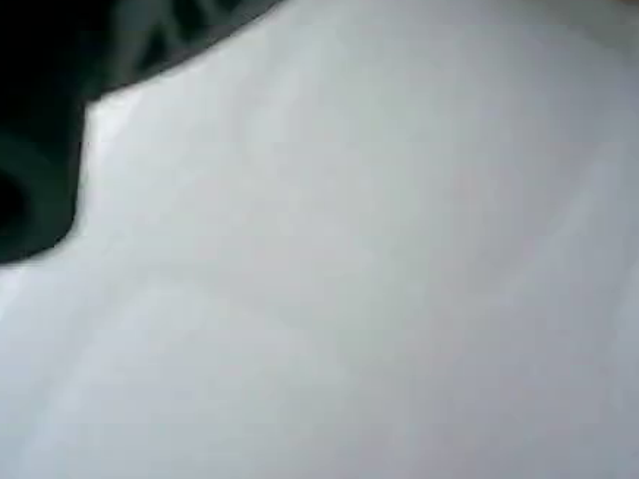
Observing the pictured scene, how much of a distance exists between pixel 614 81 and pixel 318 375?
148mm

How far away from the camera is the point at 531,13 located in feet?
0.79

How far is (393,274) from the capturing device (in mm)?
240

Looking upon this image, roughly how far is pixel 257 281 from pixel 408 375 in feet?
0.22

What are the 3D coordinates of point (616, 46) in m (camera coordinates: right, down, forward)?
(0.104, -0.068, 0.244)

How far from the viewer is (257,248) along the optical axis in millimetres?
234

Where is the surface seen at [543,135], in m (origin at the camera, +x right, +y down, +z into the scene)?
(0.079, -0.037, 0.244)

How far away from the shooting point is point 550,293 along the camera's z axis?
0.25 meters

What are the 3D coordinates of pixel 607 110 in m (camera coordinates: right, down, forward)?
(0.102, -0.045, 0.246)

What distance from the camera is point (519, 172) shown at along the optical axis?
24.3 centimetres

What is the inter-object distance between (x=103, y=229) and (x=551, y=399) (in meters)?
0.18

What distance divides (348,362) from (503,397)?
60mm

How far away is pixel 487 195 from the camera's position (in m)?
0.24

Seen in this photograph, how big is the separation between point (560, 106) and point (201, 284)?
0.466 feet

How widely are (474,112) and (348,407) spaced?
116 mm

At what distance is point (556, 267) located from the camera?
0.25 meters

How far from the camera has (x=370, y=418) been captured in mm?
243

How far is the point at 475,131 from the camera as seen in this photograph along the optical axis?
0.24 meters
